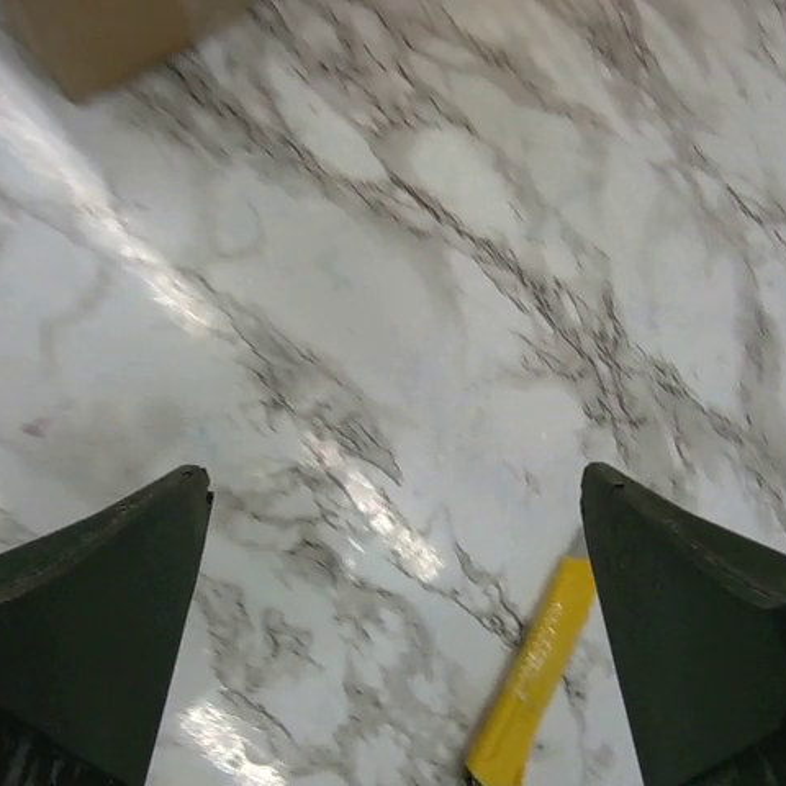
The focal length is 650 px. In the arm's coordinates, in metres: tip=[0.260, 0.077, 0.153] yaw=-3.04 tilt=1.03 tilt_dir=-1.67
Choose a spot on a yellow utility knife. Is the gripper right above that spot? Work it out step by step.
Yellow utility knife: pixel (501, 749)
Spot straight below the gripper: (306, 480)
Error right in the picture ≈ 0.087 m
Error up in the picture ≈ -0.121 m
Picture right, in the arm's axes = (cos(yaw), sin(yaw)) = (cos(-3.04), sin(-3.04)) = (-0.995, -0.101)
Picture up, in the arm's axes = (-sin(yaw), cos(yaw)) = (0.101, -0.995)
Move = error right × picture right + error up × picture up = 0.087 × (-0.995, -0.101) + (-0.121) × (0.101, -0.995) = (-0.099, 0.112) m
Target = tip + move = (0.260, 0.077) + (-0.099, 0.112) = (0.161, 0.189) m
Length of the move = √((-0.099)² + 0.112²) = 0.149 m
Lined up (within 0.02 m)? 0.149 ≥ 0.02, so no
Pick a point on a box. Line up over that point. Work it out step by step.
Box: pixel (94, 45)
Spot straight below the gripper: (306, 480)
Error right in the picture ≈ -0.090 m
Error up in the picture ≈ 0.171 m
Picture right, in the arm's axes = (cos(yaw), sin(yaw)) = (cos(-3.04), sin(-3.04)) = (-0.995, -0.101)
Picture up, in the arm's axes = (-sin(yaw), cos(yaw)) = (0.101, -0.995)
Move = error right × picture right + error up × picture up = -0.090 × (-0.995, -0.101) + 0.171 × (0.101, -0.995) = (0.107, -0.161) m
Target = tip + move = (0.260, 0.077) + (0.107, -0.161) = (0.367, -0.084) m
Length of the move = √(0.107² + (-0.161)²) = 0.193 m
Already lined up (within 0.02 m)? 0.193 ≥ 0.02, so no
